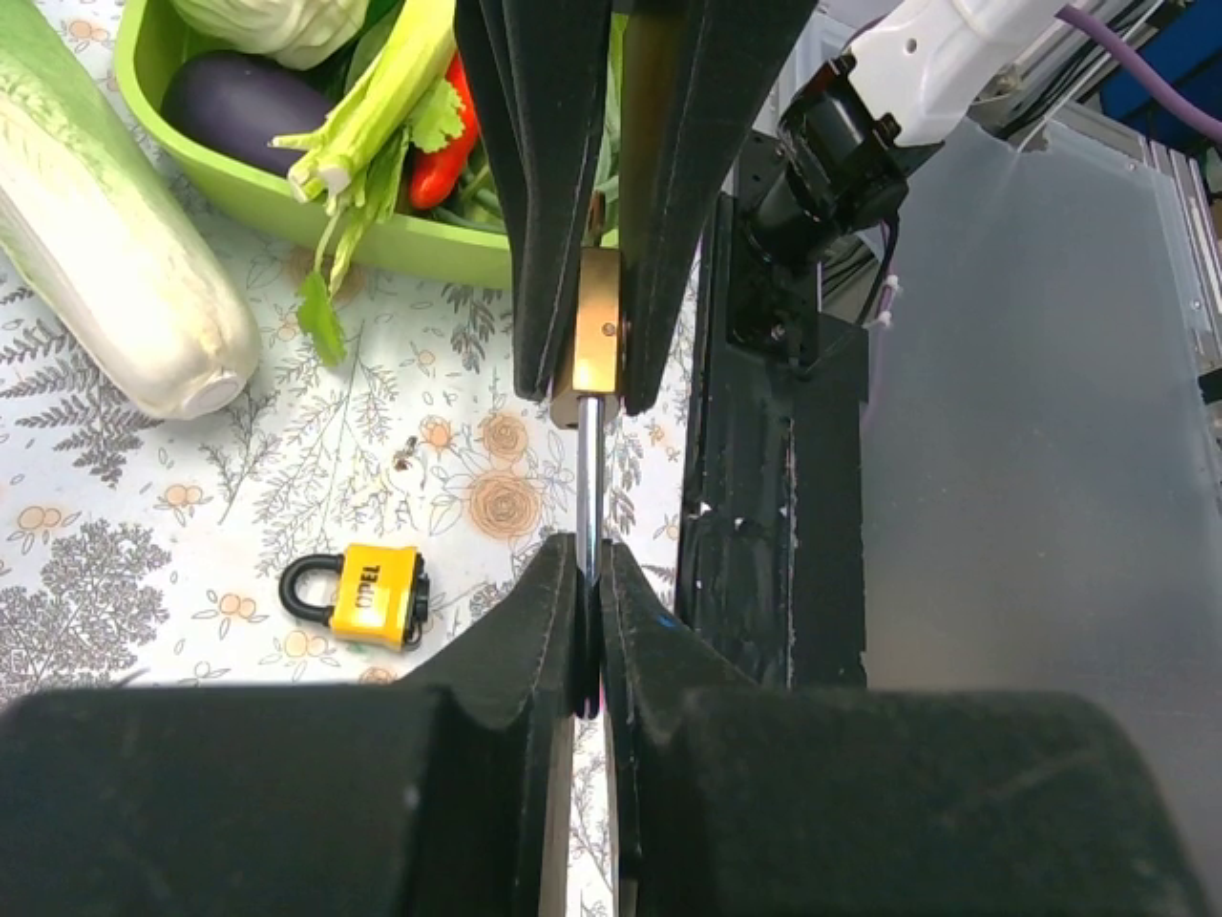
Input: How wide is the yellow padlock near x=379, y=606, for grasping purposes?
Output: Approximately 4.4 cm.
